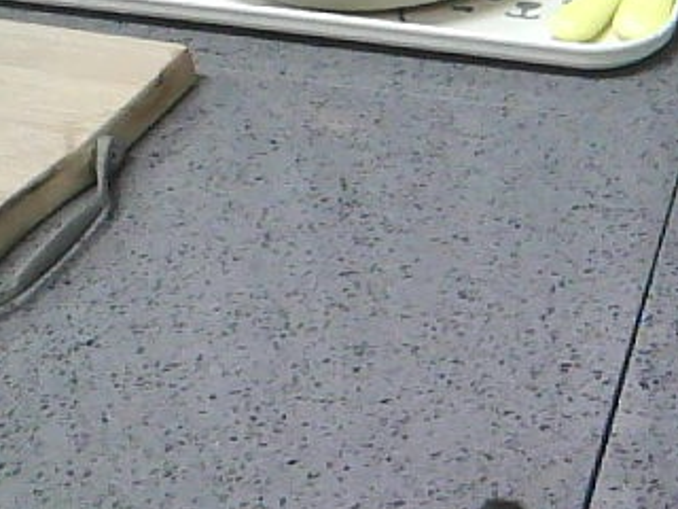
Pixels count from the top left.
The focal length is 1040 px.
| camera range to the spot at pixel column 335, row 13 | 48.6 cm |
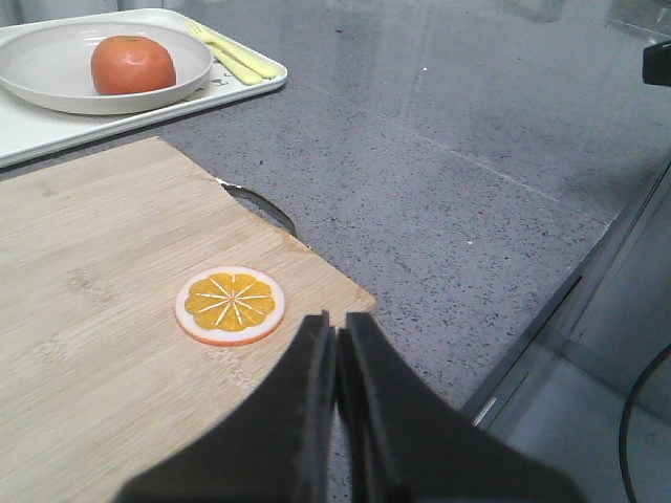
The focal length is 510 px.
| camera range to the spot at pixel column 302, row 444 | 6.7 cm |
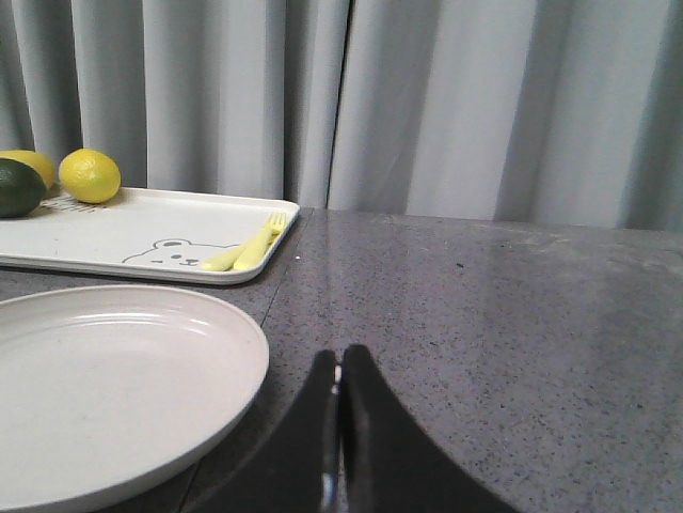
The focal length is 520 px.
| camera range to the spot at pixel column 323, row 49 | 65.5 cm |
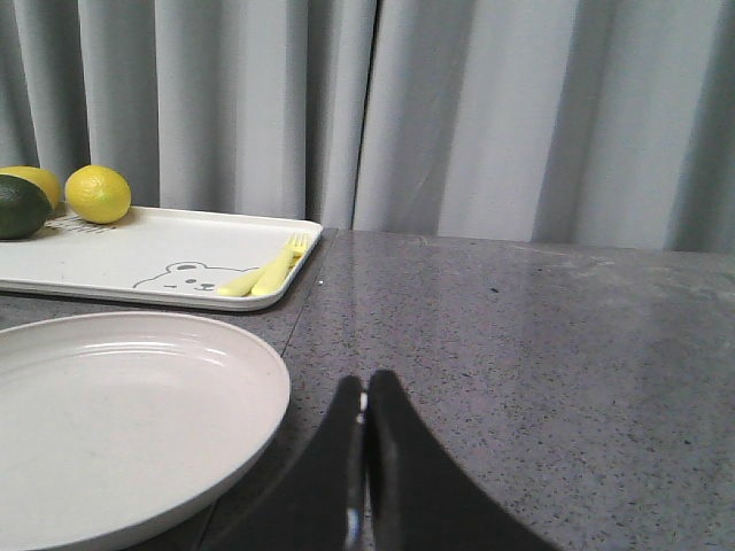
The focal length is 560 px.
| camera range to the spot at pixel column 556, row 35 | 63.9 cm |
